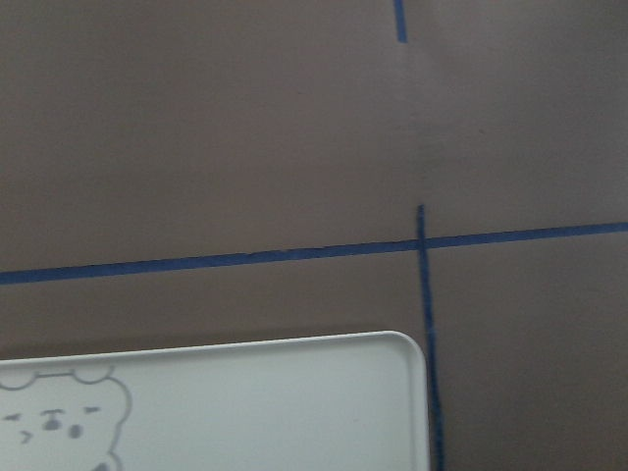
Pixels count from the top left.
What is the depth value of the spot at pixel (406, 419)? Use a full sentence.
The distance between the lens and the spot at pixel (406, 419) is 414 mm.
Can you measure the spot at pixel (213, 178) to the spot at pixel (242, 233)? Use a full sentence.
The actual distance between the spot at pixel (213, 178) and the spot at pixel (242, 233) is close to 56 mm.
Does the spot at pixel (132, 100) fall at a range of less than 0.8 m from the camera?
Yes
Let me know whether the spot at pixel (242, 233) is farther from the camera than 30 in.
No
